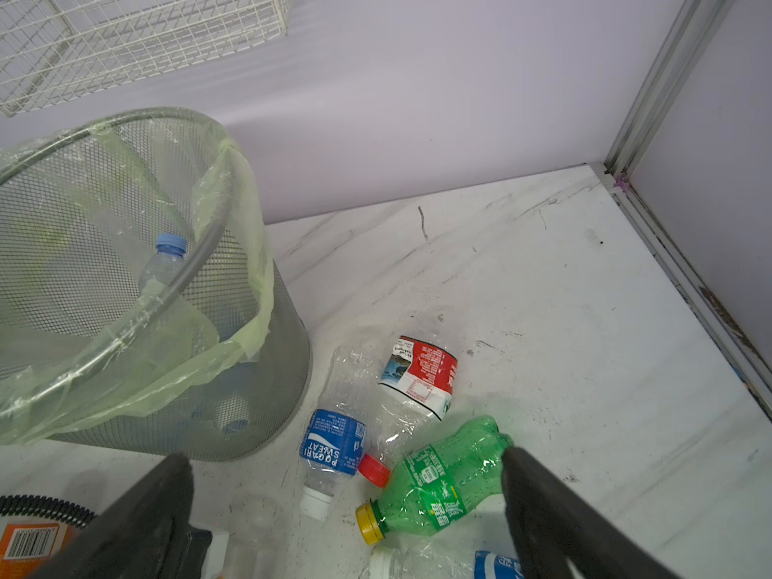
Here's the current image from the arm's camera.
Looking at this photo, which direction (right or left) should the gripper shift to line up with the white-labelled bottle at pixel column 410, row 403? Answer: right
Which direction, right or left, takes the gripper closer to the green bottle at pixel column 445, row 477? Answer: right
